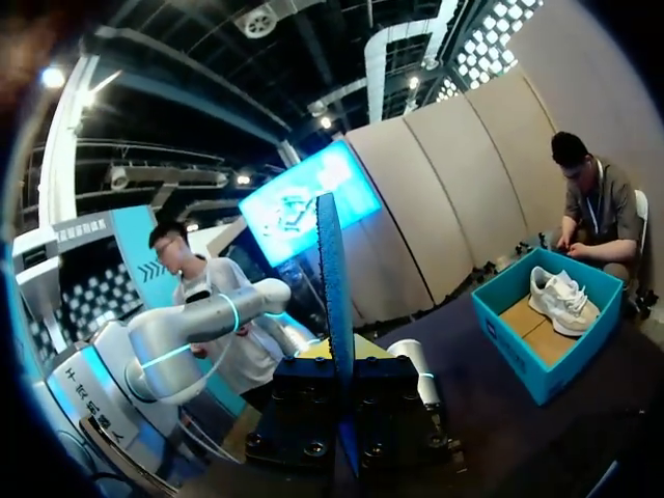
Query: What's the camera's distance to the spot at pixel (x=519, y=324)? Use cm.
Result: 47.4 centimeters
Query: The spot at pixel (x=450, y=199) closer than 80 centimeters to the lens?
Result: Nope
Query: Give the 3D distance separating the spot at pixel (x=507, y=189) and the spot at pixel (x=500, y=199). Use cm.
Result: 15.9 centimeters
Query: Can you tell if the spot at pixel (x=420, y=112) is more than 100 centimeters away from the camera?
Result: Yep
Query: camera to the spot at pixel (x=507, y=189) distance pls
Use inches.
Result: 70.3 inches
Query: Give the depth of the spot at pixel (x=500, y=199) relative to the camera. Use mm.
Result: 1831 millimeters
